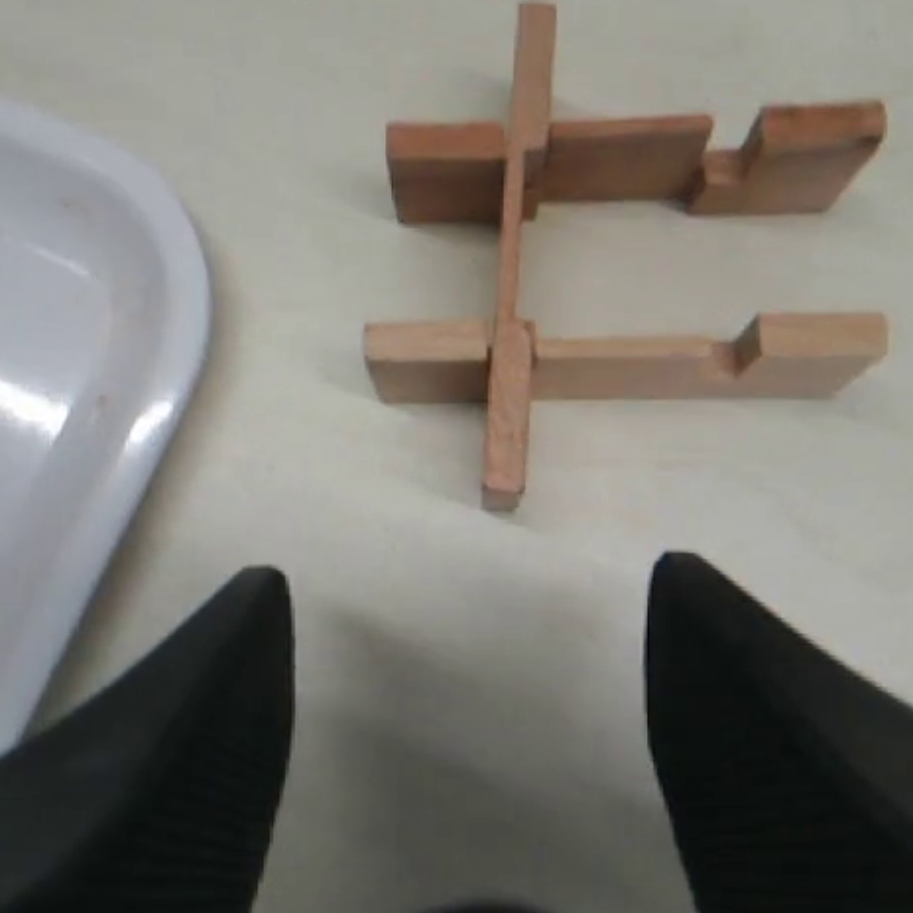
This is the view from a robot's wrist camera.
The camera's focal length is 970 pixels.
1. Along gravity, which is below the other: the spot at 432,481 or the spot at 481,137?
spot at 432,481
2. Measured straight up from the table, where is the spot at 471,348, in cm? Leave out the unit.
2.4
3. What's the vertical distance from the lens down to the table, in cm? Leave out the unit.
16.0
